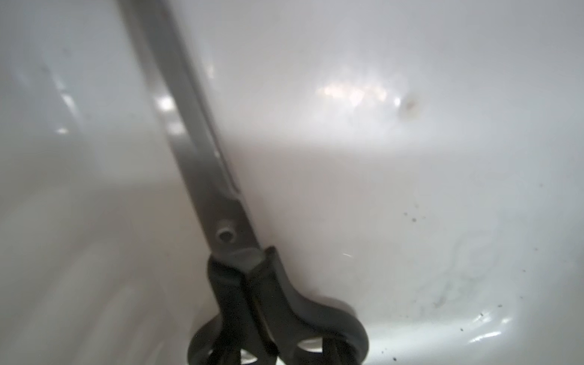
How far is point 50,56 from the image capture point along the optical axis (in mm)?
51

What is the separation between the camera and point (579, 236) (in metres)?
0.076

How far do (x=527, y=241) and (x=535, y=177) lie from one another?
21mm

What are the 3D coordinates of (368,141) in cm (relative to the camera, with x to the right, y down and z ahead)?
(1.9, -0.9, 6.4)

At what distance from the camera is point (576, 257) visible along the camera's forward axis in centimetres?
7.9

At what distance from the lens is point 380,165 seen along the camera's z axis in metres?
0.067

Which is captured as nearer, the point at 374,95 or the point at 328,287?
the point at 374,95

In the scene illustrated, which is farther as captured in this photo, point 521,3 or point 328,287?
point 328,287

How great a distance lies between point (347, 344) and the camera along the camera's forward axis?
0.082 meters

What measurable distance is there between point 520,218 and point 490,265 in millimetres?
17

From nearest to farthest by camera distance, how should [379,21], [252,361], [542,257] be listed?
[379,21], [542,257], [252,361]

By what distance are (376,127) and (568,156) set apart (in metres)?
0.051

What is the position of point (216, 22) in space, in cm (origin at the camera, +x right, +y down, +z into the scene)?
(-1.5, -3.0, 5.2)

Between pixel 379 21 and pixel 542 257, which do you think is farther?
pixel 542 257

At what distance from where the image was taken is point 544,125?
0.215 feet

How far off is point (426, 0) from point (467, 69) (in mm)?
17

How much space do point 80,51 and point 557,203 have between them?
125 mm

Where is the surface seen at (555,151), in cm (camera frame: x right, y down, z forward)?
(6.8, -0.7, 6.8)

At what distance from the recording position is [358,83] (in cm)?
5.8

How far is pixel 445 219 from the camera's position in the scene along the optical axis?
75 millimetres

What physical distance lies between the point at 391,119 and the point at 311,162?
21mm

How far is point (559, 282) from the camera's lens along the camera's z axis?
0.272ft

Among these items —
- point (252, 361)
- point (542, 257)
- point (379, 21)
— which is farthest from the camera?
point (252, 361)
